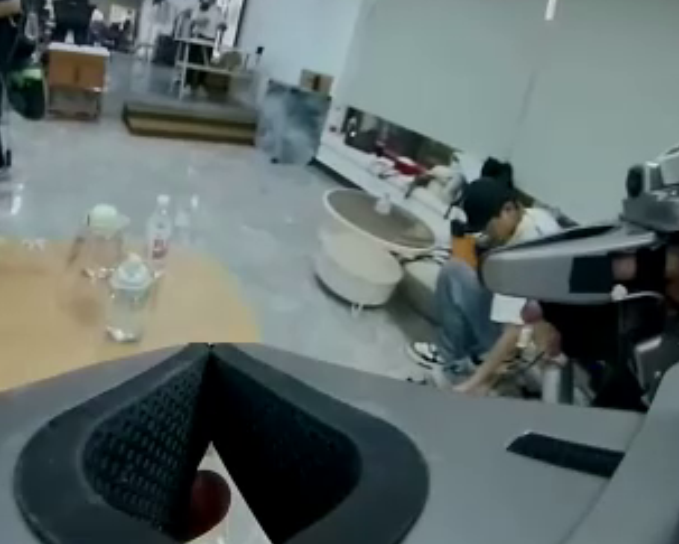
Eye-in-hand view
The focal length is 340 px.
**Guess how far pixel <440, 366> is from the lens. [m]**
1.656 m

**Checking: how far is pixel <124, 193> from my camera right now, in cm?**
176.4 cm

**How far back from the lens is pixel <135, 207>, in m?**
1.702 m

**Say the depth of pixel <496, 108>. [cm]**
247.5 cm

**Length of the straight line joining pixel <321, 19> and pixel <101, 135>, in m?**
2.666 m

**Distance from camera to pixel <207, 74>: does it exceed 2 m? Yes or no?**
Yes

